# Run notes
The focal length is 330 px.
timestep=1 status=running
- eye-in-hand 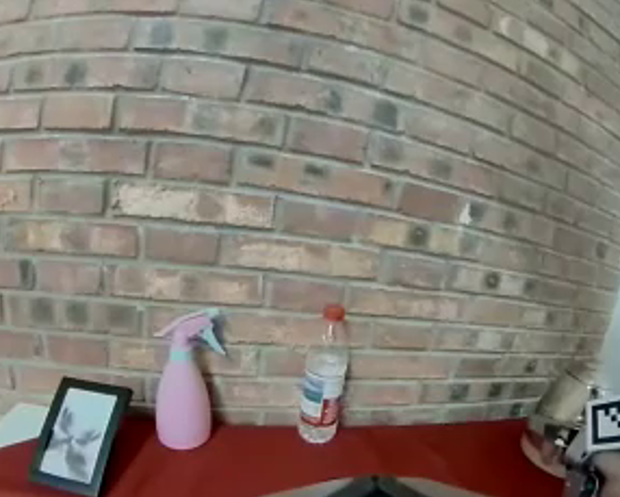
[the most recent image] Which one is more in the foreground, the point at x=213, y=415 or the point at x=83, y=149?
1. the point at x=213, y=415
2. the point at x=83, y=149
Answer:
2
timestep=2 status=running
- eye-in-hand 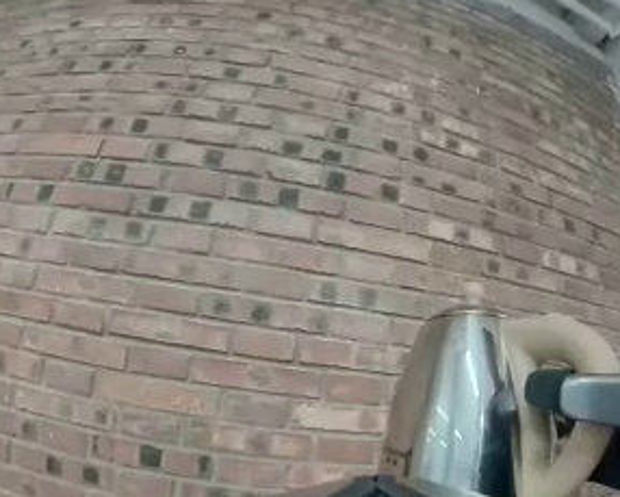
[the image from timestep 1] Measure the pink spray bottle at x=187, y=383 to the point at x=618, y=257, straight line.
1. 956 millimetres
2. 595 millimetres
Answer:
1
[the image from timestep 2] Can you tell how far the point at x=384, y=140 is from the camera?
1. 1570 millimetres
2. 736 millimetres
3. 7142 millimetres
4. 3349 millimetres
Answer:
2
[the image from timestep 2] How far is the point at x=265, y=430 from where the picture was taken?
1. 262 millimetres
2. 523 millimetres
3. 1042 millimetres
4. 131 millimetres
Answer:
2
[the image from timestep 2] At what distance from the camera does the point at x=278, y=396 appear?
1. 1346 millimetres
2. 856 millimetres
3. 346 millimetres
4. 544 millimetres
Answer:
4
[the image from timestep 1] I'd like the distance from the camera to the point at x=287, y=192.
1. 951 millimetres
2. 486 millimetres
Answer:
2
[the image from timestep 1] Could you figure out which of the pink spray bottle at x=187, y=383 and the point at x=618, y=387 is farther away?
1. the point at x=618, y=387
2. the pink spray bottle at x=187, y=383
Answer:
1
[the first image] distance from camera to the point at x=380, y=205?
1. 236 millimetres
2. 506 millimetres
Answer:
2
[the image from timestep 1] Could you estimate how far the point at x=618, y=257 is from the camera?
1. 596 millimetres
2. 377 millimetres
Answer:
1
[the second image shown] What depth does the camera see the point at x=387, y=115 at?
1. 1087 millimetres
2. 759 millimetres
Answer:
2
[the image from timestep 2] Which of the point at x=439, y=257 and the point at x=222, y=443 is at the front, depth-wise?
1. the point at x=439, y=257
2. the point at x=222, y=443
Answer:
2
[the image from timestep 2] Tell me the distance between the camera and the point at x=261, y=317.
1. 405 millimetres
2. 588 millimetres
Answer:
2
